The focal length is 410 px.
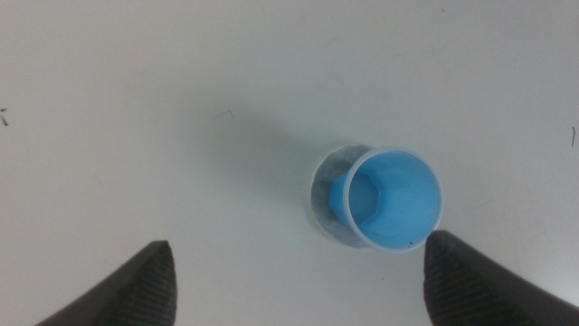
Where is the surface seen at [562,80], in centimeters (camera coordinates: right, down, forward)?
(27.9, -8.8, 42.8)

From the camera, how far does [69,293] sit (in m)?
0.30

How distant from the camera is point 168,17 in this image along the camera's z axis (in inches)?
13.48

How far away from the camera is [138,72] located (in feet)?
1.09

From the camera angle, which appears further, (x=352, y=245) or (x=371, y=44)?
(x=371, y=44)

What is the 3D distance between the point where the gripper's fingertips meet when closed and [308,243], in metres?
0.23

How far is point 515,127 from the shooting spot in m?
0.41

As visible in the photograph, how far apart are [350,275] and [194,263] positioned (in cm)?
13.2

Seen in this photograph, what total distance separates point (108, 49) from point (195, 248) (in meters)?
0.17

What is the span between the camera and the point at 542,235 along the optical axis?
0.40m

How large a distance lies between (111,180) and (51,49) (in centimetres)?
11.2

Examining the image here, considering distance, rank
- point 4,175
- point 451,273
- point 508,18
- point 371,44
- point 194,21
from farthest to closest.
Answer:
point 508,18 → point 371,44 → point 194,21 → point 4,175 → point 451,273

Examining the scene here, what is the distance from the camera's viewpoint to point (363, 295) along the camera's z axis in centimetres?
35.3

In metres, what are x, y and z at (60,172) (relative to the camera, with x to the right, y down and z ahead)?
(-0.176, 0.006, 0.309)

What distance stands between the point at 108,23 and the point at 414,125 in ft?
0.91

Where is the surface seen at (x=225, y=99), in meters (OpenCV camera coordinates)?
(-0.058, -0.056, 0.347)

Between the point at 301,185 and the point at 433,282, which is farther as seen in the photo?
the point at 301,185

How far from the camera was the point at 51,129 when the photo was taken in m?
0.31

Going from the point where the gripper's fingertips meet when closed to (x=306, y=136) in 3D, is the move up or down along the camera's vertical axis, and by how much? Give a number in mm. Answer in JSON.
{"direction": "up", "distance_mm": 54}

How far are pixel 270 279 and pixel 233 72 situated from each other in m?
0.18

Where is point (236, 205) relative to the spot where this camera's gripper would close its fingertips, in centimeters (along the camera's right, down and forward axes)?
(-5.1, 0.4, 21.9)

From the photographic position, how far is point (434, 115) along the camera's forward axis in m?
0.39

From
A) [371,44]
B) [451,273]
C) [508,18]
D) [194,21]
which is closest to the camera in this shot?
[451,273]

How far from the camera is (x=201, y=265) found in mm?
326

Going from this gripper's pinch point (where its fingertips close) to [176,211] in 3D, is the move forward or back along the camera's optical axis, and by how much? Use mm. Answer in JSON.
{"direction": "forward", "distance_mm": 207}

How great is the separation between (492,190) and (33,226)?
0.39 m

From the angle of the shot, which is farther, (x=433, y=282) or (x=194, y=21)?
(x=194, y=21)
